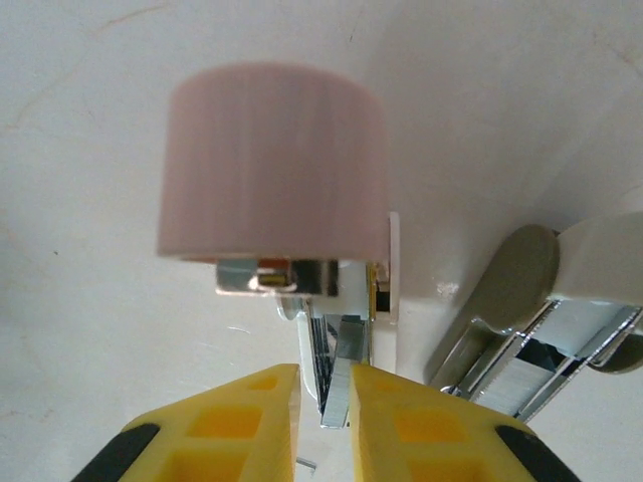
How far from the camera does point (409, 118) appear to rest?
0.090 metres

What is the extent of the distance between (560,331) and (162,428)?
81 millimetres

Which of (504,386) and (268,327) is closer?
(504,386)

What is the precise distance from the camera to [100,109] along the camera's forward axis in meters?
0.101

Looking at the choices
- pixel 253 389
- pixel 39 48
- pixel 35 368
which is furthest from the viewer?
pixel 35 368

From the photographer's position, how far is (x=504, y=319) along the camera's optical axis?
0.086m

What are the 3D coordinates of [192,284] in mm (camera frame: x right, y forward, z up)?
(-38, 119, -13)

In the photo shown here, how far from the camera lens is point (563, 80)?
3.25 inches

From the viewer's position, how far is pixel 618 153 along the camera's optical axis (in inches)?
3.40

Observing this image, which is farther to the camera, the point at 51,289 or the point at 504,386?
the point at 51,289

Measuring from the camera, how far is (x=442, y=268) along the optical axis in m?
0.104

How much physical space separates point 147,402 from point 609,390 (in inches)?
5.92

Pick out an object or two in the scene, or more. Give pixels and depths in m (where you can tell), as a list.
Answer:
- pink stapler (271, 161)
- staples (335, 367): 0.092 m

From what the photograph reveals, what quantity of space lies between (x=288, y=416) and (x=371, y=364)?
1.27 inches

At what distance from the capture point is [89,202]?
0.112m

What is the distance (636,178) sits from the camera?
0.088 meters

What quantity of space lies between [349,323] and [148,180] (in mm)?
66

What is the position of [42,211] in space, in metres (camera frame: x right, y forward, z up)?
(-0.082, 0.116, 0.009)
